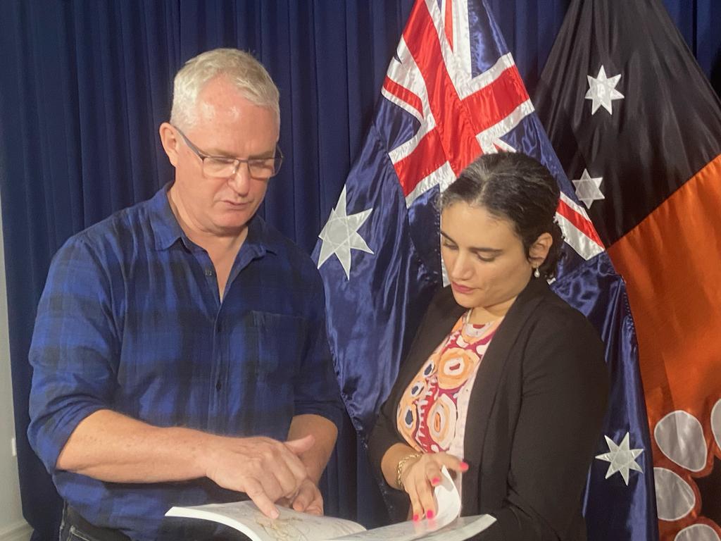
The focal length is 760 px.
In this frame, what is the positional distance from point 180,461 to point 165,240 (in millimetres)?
460

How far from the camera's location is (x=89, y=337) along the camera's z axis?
56.8 inches

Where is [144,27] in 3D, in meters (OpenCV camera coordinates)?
(-0.72, -0.81, 2.53)

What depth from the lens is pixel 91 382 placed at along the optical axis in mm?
1431

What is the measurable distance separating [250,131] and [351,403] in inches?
28.7

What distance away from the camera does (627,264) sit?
1.87m

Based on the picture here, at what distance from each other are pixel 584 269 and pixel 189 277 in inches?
34.5

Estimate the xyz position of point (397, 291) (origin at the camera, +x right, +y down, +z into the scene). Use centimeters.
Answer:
(9, 5, 188)

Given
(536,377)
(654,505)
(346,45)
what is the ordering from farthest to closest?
(346,45), (654,505), (536,377)

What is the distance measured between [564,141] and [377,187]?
19.4 inches

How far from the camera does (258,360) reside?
162 centimetres

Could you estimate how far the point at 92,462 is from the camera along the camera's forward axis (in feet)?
4.48

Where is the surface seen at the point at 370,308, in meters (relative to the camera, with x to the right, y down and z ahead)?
(0.02, 0.09, 1.89)

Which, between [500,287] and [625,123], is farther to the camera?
[625,123]

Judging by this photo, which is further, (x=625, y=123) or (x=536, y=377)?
(x=625, y=123)

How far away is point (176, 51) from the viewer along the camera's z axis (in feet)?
8.28

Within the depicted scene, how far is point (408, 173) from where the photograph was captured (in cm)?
190

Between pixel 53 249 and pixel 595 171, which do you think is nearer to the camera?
pixel 595 171

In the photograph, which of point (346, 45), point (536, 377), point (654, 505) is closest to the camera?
point (536, 377)

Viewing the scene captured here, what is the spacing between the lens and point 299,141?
7.96 feet

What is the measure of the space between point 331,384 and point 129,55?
1.41 metres

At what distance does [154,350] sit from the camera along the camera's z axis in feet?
5.00

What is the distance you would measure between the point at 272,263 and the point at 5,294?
58.6 inches
